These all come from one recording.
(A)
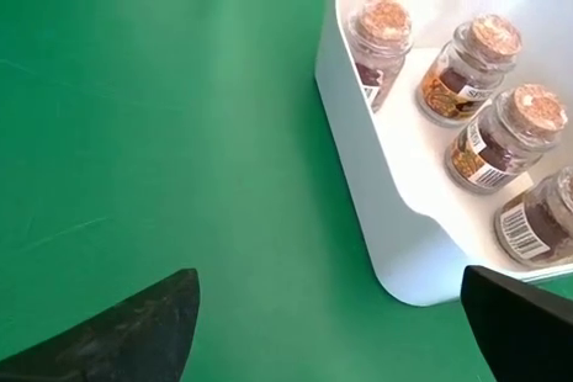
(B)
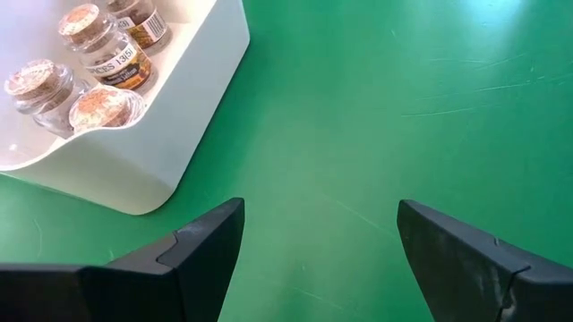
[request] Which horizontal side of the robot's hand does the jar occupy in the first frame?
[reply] Right.
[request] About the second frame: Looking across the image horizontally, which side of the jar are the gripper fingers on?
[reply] Right.
